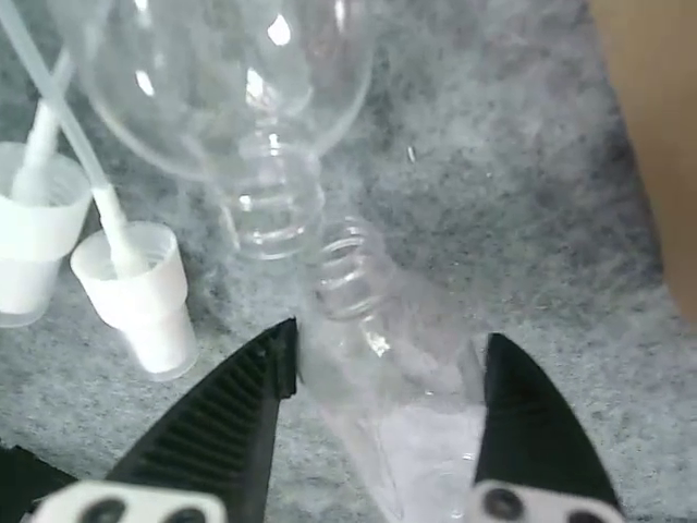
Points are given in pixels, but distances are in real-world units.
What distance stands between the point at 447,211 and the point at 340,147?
30 mm

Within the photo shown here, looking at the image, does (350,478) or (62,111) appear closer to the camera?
(62,111)

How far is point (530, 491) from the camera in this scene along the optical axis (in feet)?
0.256

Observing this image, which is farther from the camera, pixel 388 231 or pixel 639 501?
pixel 639 501

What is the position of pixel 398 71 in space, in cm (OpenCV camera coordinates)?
(0.8, -3.9, 10.0)

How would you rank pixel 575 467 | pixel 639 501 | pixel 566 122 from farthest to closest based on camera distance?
pixel 639 501 > pixel 566 122 > pixel 575 467

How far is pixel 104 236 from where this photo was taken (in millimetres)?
115

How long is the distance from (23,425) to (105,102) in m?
0.141

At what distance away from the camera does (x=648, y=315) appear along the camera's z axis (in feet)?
0.432

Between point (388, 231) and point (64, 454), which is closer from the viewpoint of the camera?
point (388, 231)

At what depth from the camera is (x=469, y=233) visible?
121 millimetres

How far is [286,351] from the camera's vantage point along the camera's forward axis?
4.56 inches

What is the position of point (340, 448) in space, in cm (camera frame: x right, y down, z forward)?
(-0.7, 6.7, 17.6)

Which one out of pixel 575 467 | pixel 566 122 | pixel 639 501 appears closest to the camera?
pixel 575 467

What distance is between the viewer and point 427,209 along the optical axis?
0.118 meters

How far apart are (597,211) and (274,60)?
8.0cm

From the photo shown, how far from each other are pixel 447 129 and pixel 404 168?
1.3cm

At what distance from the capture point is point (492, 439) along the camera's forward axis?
3.60 inches

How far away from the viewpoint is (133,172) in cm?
11.6

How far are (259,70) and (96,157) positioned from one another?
0.146 feet

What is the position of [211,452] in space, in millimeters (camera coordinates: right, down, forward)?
(-27, 35, 91)

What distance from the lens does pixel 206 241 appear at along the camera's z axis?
0.127 meters

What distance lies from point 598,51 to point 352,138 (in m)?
0.052
